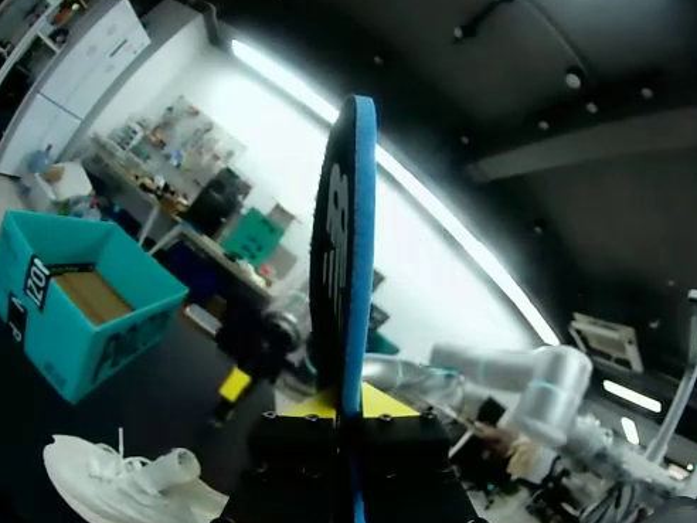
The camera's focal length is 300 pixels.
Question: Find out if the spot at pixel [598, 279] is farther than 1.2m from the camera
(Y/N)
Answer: Y

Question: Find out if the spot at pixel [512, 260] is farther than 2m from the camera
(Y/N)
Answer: Y

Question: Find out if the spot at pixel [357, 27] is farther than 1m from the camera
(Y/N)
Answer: Y

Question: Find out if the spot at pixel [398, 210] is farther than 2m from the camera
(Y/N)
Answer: Y

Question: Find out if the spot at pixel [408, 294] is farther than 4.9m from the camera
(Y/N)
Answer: N

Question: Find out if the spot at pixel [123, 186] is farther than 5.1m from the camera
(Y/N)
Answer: N

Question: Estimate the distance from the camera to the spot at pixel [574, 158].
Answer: 1.69m

